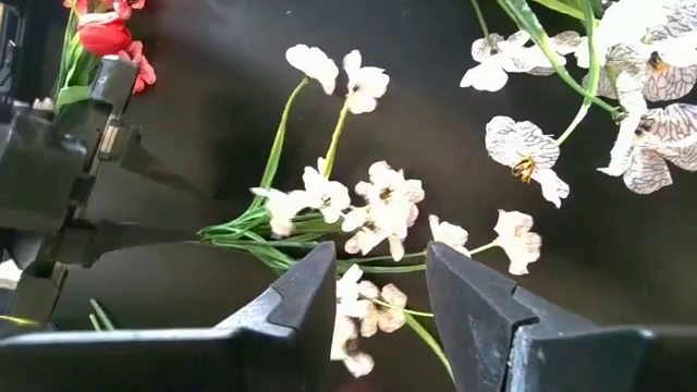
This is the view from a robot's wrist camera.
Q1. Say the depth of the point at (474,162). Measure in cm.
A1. ~19.0 centimeters

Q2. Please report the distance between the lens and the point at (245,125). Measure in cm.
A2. ~27.4 centimeters

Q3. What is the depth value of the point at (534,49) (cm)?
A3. ~17.2 centimeters

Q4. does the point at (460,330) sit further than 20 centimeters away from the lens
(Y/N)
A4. N

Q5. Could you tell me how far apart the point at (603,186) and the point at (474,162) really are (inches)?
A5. ~2.3 inches

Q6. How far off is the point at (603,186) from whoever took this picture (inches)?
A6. ~6.4 inches

